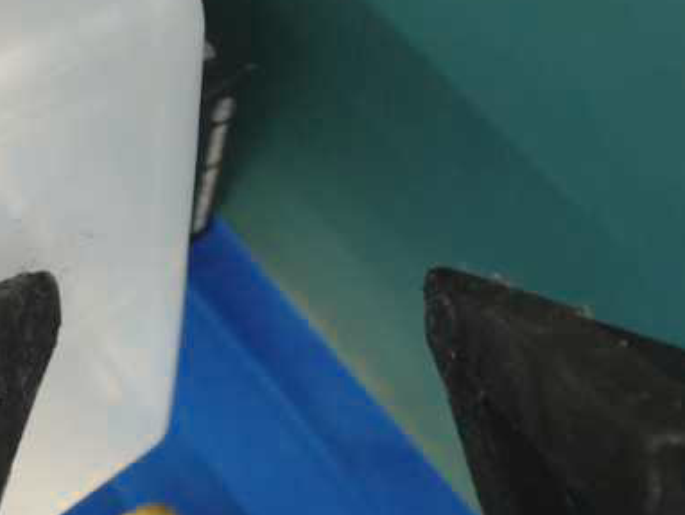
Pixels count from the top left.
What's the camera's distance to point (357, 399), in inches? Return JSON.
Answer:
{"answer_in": 16}
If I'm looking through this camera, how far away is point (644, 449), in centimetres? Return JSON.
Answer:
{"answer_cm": 9}
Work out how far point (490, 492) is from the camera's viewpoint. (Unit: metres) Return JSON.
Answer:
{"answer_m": 0.14}
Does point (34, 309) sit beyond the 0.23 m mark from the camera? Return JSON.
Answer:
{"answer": false}
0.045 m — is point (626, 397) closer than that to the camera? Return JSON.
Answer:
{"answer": false}
